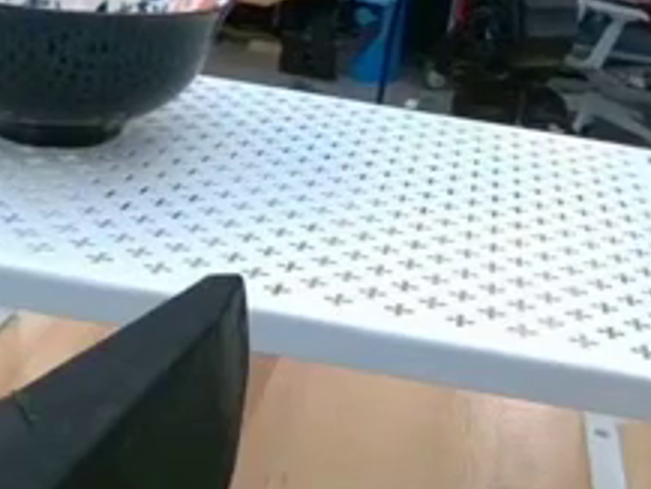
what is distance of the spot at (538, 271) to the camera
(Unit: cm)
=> 28.4
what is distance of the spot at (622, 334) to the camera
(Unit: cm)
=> 25.2
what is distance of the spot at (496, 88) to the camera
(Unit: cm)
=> 73.3
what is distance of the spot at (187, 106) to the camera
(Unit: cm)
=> 39.4
